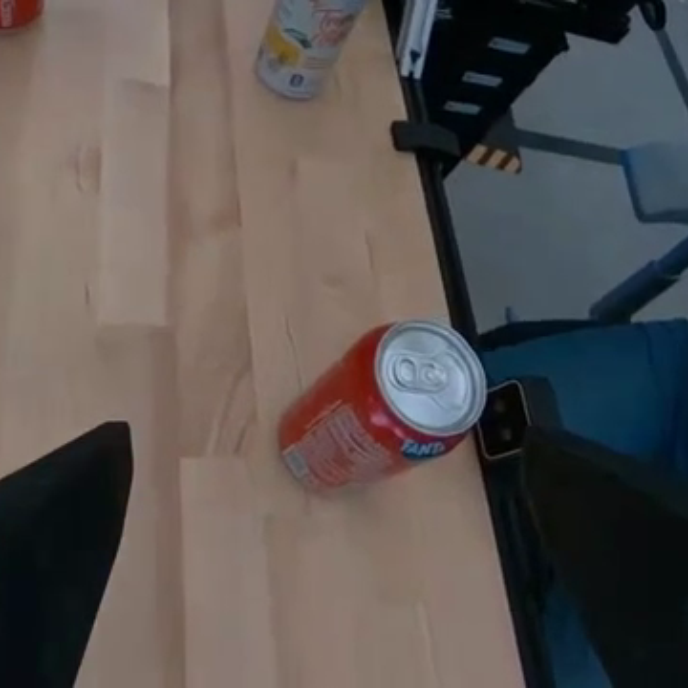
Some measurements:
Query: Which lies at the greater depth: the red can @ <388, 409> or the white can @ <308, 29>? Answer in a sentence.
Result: The white can is deeper.
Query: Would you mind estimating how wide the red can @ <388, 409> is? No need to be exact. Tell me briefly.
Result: Looks like 58 mm.
